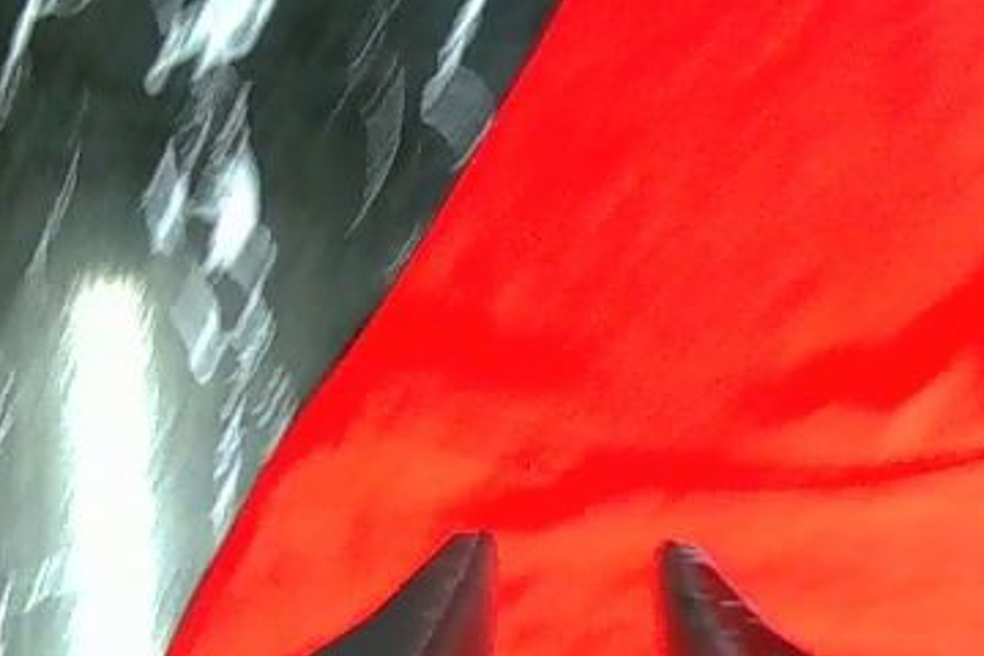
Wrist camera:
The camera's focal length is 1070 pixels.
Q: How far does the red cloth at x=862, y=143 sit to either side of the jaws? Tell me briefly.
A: Around 64 millimetres right.
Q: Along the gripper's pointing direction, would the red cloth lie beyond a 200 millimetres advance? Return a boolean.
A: False
